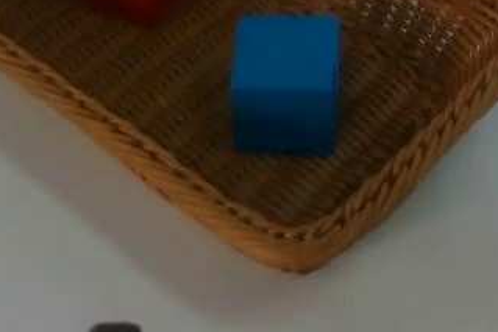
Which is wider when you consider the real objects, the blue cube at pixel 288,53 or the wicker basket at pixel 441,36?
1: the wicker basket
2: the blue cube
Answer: 1: the wicker basket
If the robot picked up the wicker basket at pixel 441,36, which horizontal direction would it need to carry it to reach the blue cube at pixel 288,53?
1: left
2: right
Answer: 1: left
